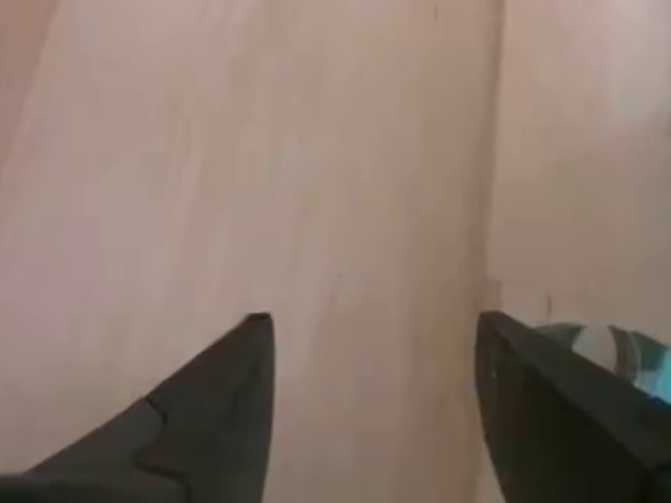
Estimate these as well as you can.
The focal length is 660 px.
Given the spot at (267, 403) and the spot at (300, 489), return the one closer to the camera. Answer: spot at (267, 403)
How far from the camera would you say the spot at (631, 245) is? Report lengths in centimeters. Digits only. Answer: 20.1
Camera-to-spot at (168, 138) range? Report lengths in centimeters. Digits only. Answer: 15.9
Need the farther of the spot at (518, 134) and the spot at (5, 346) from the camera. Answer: spot at (518, 134)
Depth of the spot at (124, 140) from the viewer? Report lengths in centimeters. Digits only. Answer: 15.5
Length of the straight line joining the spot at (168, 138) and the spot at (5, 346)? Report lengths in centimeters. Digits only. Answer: 6.0
